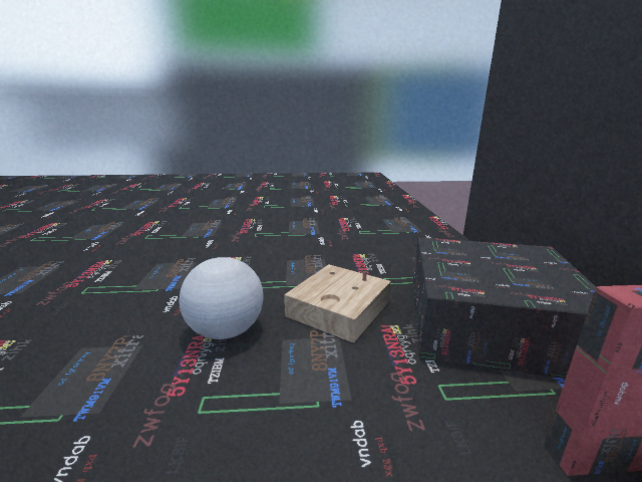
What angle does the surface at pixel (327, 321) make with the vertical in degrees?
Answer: 0
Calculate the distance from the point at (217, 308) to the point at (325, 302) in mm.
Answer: 96
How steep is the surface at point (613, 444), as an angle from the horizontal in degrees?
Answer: 90
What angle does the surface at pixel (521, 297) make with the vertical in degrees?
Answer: 90
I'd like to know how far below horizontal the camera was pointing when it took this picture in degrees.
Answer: 21
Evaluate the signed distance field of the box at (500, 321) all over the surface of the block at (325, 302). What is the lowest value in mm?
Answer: 25
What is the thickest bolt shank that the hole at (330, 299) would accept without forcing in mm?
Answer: 17
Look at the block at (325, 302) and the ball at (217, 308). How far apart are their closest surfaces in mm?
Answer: 22
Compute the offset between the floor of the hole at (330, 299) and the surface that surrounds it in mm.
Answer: 4
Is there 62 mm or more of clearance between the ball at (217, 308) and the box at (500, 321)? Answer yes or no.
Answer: yes
